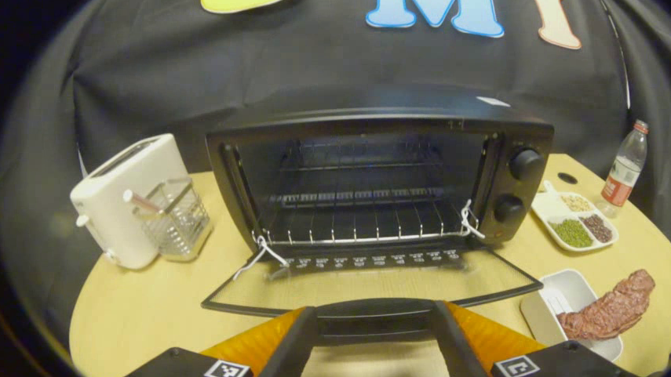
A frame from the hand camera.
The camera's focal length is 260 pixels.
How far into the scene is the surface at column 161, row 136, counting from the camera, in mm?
385 mm from the camera.
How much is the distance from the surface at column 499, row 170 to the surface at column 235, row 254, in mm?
That's roughly 368 mm.
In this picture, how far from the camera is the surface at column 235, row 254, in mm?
Estimated at 345 mm.
